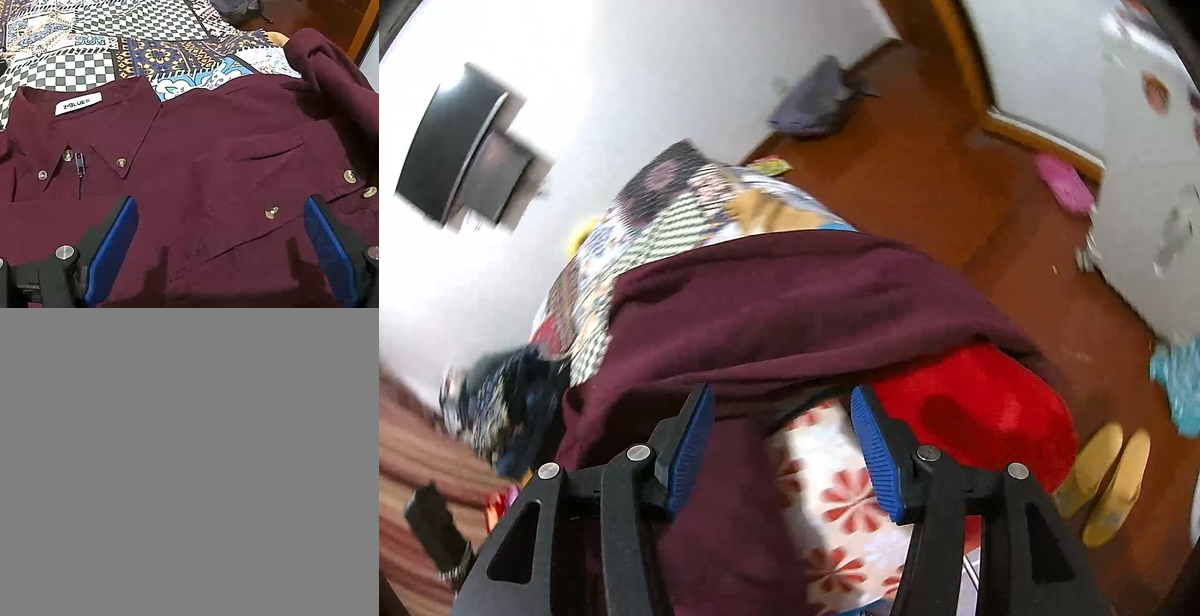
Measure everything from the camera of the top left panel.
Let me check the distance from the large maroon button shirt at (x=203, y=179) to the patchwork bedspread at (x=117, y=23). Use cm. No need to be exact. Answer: roughly 41cm
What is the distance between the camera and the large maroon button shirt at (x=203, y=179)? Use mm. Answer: The large maroon button shirt at (x=203, y=179) sits about 200mm away.
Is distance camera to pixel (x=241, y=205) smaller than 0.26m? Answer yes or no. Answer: Yes
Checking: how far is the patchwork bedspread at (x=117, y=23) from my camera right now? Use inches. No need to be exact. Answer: 18in or so.
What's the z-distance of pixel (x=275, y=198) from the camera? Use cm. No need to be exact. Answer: I'd say 18cm.
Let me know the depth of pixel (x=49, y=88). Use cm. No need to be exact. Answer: Approximately 32cm.
